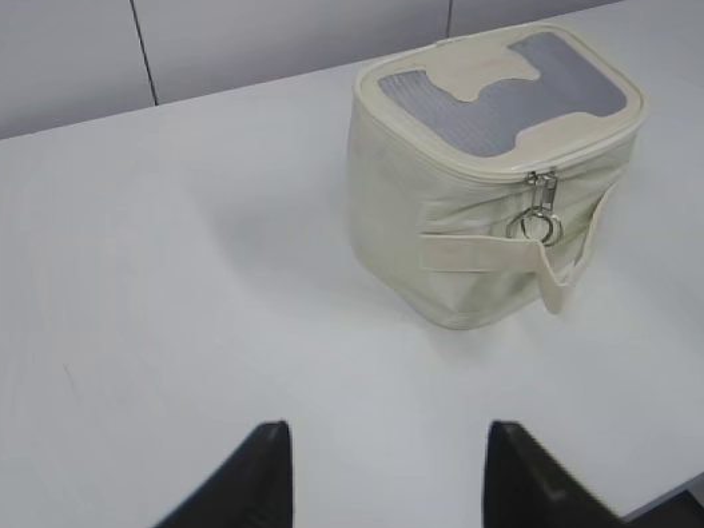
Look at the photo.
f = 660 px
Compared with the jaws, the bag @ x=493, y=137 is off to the right.
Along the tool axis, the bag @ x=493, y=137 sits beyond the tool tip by 0.310 m.
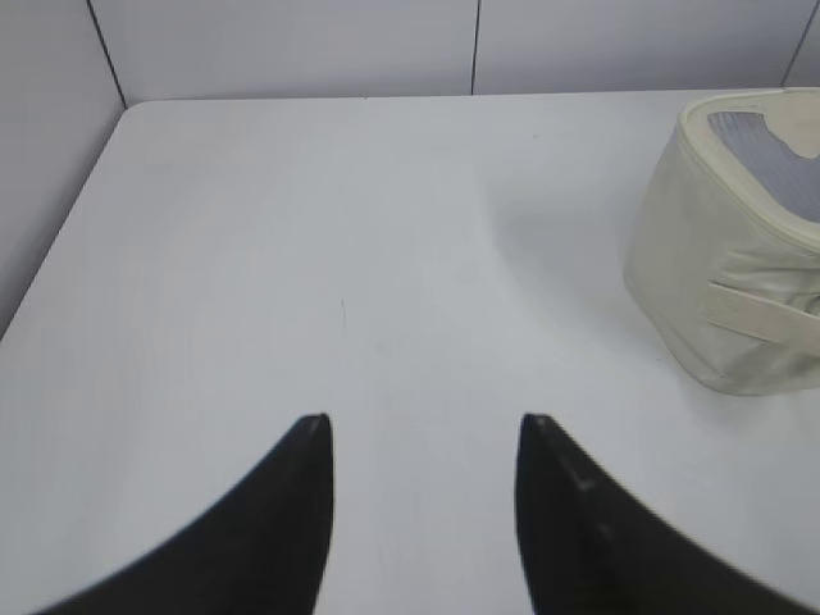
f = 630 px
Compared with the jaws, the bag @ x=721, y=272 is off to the right.
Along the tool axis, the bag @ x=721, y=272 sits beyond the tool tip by 0.251 m.
